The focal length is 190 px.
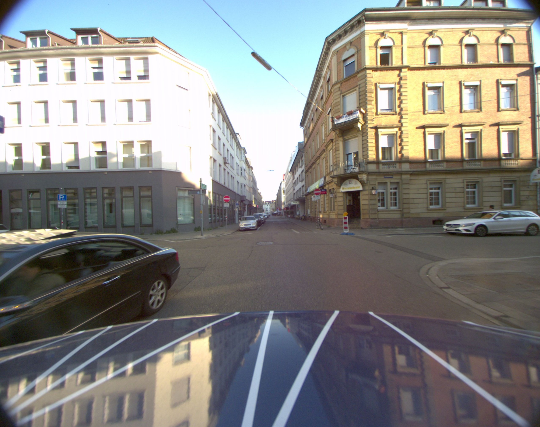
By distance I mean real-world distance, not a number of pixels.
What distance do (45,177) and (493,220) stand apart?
30.6 meters

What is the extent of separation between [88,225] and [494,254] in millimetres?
27657

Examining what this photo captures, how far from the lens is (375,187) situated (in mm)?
15000

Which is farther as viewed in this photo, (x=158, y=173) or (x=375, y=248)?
(x=158, y=173)

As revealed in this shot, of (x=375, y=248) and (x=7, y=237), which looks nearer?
(x=375, y=248)

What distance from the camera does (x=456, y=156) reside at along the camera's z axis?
1505cm

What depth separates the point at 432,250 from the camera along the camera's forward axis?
788 cm

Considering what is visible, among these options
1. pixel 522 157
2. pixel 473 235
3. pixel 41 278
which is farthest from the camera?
pixel 522 157

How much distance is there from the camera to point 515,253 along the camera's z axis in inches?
281

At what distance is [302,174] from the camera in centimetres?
3725

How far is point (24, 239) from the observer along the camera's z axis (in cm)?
1525

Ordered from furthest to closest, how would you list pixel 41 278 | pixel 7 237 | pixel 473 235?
pixel 7 237 > pixel 473 235 > pixel 41 278

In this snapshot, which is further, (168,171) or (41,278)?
(168,171)

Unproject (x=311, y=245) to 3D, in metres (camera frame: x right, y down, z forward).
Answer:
(2.00, 1.54, 9.36)

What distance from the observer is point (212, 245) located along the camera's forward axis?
10011 mm

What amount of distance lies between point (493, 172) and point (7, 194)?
3828cm

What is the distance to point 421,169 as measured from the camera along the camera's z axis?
15083 millimetres

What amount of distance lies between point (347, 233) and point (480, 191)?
39.0 ft

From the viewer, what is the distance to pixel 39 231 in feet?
50.9

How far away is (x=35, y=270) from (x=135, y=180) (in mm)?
16147

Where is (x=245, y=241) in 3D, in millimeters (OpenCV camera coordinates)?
(-1391, 1610, 11030)

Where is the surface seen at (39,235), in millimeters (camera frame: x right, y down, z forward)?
(-18298, 1704, 15498)

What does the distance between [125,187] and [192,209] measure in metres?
5.20
